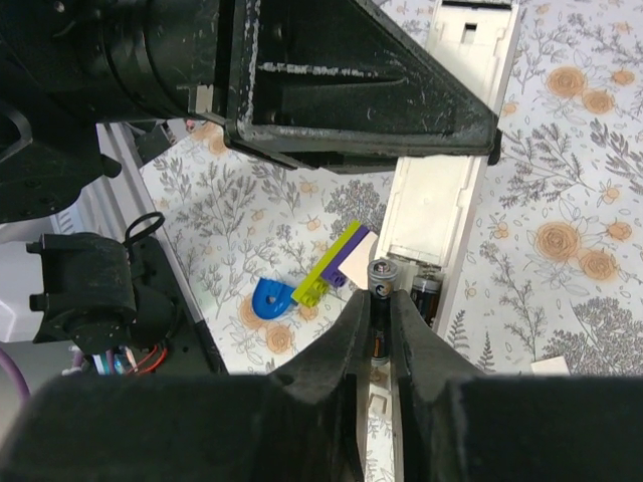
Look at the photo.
Query: To get my fingers lined up with the battery at (383, 271), which way and how far do I move sideways?
Result: 1 mm to the right
Query: What's the along-axis gap between the gripper tips and the battery at (383, 271)?
Result: 5 mm
